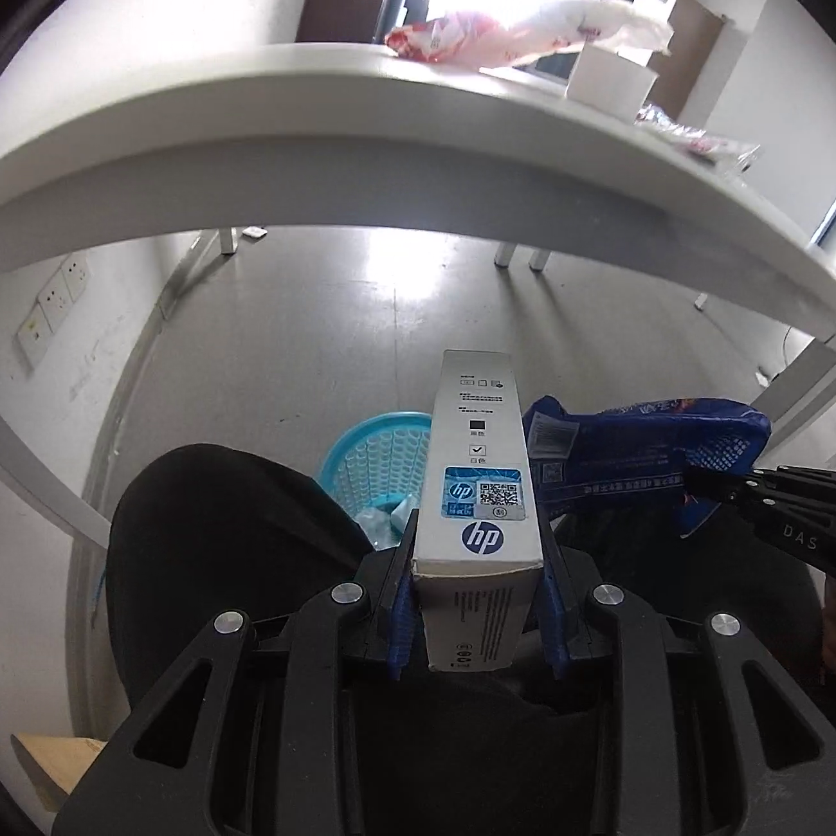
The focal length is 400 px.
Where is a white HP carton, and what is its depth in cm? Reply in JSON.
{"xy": [476, 546], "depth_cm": 10.0}
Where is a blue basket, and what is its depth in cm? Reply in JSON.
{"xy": [375, 465], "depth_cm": 65.9}
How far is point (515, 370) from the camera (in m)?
1.101
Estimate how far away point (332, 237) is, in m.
1.265
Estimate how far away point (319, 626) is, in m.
0.073
